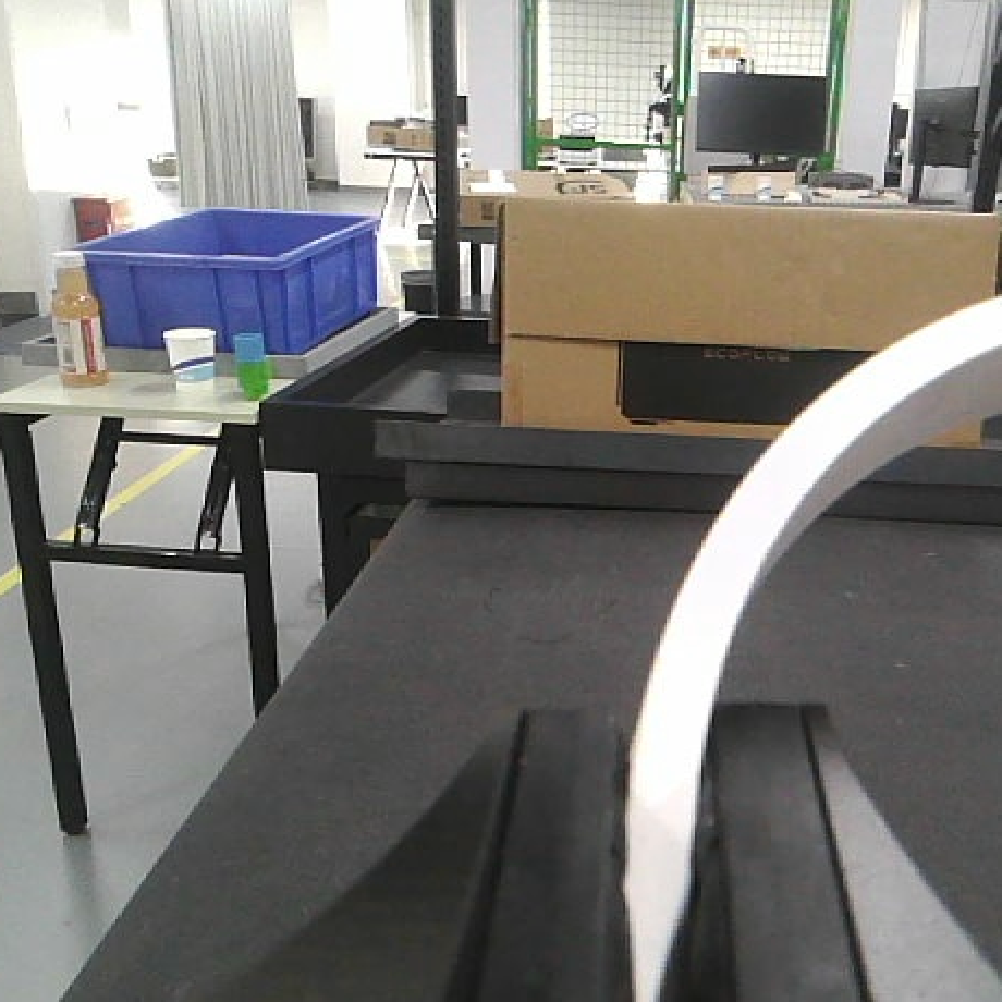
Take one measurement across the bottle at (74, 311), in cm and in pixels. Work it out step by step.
True size ≈ 20.1 cm
Opposite edges: (65, 250), (85, 384)
Apparent size = √((85 − 65)² + (384 − 250)²) = 135 px
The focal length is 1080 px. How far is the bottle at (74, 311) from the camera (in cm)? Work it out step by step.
Distance = focal length × true size / apparent size = 1080 × 20.1 / 135 = 160.8 cm
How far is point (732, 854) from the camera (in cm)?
7.8
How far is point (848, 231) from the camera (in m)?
1.02
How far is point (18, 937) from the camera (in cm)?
161.9
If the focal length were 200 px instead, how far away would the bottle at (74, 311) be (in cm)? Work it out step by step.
Distance = focal length × true size / apparent size = 200 × 20.1 / 135 = 29.8 cm
